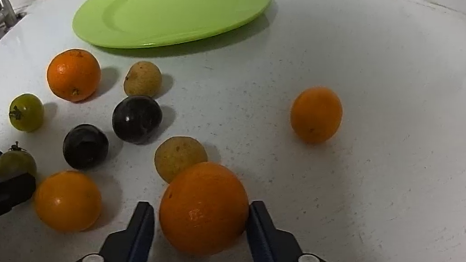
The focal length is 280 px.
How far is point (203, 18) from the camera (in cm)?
26.0
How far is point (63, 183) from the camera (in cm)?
12.3
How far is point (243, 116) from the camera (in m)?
0.179
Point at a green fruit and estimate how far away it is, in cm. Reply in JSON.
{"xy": [27, 107], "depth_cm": 17.3}
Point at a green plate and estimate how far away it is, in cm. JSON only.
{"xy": [184, 4], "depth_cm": 28.9}
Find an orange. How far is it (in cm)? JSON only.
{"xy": [204, 205], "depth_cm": 10.3}
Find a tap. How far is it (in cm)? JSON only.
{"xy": [6, 18], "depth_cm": 36.6}
